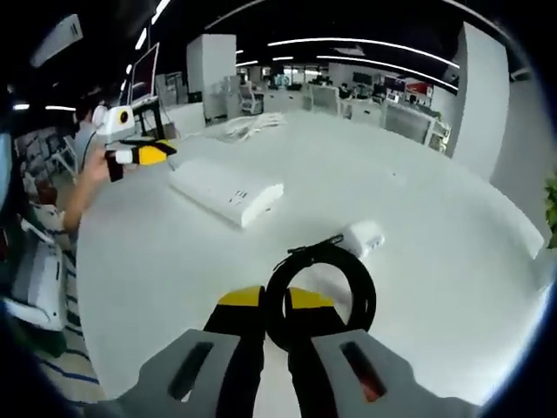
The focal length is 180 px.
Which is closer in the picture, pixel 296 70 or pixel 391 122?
pixel 391 122

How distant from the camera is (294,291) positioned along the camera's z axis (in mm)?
100

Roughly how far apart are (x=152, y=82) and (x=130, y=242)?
671 mm

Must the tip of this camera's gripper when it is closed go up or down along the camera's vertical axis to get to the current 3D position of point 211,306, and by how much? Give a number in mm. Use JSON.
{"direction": "down", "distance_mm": 37}

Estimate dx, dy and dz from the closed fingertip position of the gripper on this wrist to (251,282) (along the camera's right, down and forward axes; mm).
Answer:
(-38, 18, 45)

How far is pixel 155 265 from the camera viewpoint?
180 mm

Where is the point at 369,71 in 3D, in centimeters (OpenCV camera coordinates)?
(242.4, -361.4, 340.5)

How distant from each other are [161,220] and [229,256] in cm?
13.6

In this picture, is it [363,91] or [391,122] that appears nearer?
[391,122]

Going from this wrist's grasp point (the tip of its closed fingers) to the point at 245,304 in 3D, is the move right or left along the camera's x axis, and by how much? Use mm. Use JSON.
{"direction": "left", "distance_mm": 28}

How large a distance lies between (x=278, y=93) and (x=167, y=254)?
10.055 ft

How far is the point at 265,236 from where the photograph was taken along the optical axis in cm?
22.4

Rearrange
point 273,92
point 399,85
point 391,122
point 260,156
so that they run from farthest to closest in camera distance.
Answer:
point 399,85 → point 273,92 → point 391,122 → point 260,156

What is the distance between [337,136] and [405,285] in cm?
52.9

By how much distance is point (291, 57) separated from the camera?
3.923 metres

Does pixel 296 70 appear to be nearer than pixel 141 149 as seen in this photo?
No

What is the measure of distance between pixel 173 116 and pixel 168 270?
7.023 ft

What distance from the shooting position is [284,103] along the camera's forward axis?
2.564m

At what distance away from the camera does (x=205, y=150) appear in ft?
1.549

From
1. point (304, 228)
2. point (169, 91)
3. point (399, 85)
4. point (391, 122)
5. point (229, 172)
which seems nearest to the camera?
point (304, 228)

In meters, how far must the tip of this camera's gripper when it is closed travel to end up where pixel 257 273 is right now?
0.064

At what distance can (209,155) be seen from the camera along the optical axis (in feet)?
1.442

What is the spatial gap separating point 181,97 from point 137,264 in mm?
6014

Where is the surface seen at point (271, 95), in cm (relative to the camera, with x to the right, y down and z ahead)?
(-10.7, -190.0, 267.3)

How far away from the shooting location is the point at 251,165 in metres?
0.380

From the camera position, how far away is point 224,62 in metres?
3.504

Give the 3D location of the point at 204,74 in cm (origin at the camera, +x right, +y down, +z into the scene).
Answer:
(-180.9, -331.6, 339.2)
